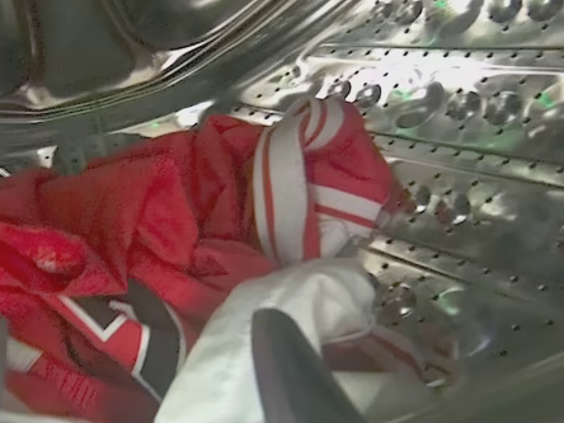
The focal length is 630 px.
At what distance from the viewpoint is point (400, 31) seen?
0.37 m

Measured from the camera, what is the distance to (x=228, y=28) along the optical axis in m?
0.40

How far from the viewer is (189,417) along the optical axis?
173mm

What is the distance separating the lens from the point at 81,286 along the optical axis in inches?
8.12

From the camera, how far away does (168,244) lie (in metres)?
0.24

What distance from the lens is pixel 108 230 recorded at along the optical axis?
23.2cm

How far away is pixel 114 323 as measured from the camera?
0.654 ft

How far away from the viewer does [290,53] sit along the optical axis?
404mm
